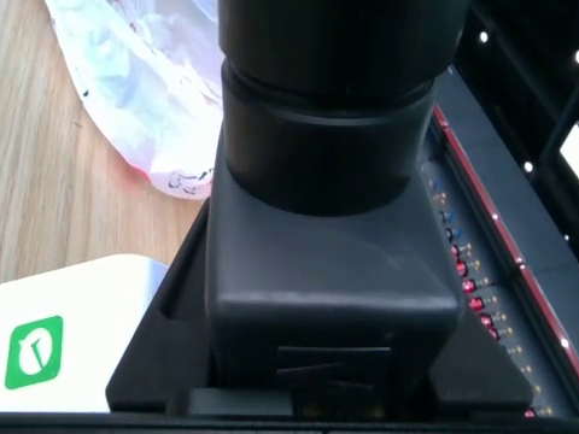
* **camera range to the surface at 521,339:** 185.2 cm
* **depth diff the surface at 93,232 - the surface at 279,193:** 12.5 cm
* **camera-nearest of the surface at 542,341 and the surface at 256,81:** the surface at 256,81
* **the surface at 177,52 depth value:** 41.3 cm
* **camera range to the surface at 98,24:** 20.0 cm
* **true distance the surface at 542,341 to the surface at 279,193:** 217.1 cm
